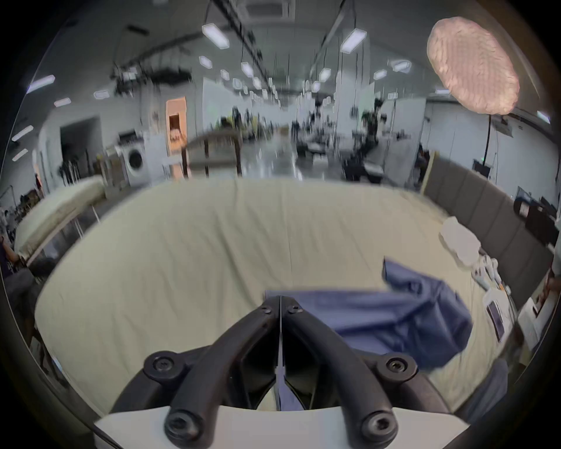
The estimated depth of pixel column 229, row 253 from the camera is 0.40 metres.
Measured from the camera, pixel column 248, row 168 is 2.97 metres away.
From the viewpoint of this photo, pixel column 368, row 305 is 0.28 metres away.
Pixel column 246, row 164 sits 3.25 metres from the camera.
